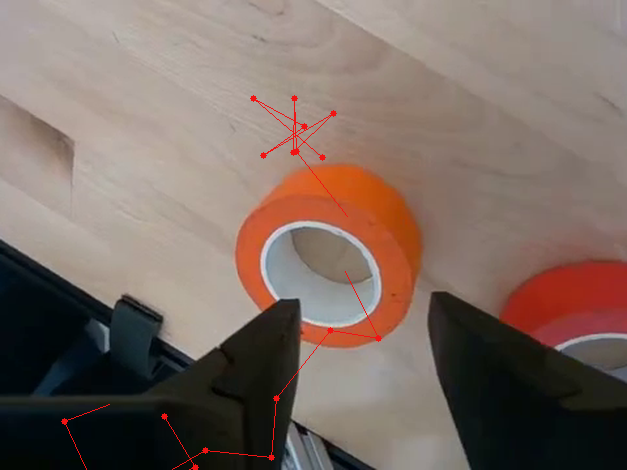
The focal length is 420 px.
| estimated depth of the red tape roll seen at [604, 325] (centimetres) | 11.5 |
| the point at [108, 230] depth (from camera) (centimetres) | 20.2 |
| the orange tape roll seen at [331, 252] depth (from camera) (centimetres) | 16.5 |
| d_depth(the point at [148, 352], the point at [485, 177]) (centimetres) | 9.9 |
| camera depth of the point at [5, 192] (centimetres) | 21.4 |
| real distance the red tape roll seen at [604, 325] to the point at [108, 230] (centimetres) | 19.9 |
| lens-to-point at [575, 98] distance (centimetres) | 11.1 |
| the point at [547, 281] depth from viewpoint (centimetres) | 13.4 |
